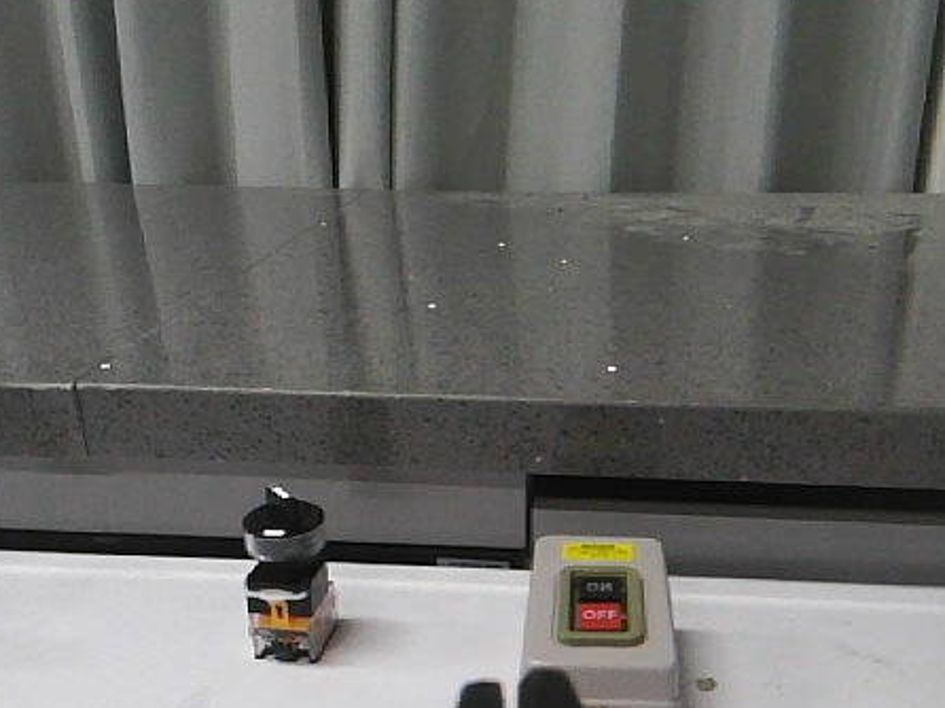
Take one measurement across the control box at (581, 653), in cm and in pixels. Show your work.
Actual size ≈ 5.6 cm
Endpoints: (524, 653), (676, 653)
Size in pixels = 676 − 524 = 152 px
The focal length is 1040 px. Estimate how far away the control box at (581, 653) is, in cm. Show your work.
Depth = focal length × actual size / size in pixels = 1040 × 5.6 / 152 = 38.3 cm
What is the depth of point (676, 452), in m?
0.493
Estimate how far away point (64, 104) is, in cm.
109.1
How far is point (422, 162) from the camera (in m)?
1.071
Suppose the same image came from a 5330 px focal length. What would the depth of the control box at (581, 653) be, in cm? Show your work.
Depth = focal length × actual size / size in pixels = 5330 × 5.6 / 152 = 196.4 cm
